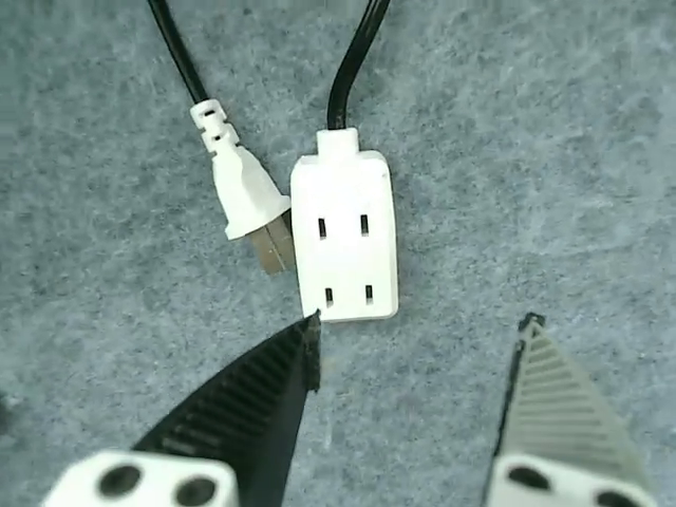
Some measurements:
### What's the minimum gripper opening that fits around the white plastic socket block at pixel (341, 185)?
Roughly 2.9 cm

### Check the length of the white plastic socket block at pixel (341, 185).
Roughly 5.5 cm

### Depth estimate for the white plastic socket block at pixel (341, 185), please.
Roughly 13.0 cm

### Please give distance of the white plastic socket block at pixel (341, 185) from the plug at pixel (251, 201).
Roughly 2.6 cm

### Depth of the plug at pixel (251, 201) from the viewer?
Roughly 13.3 cm

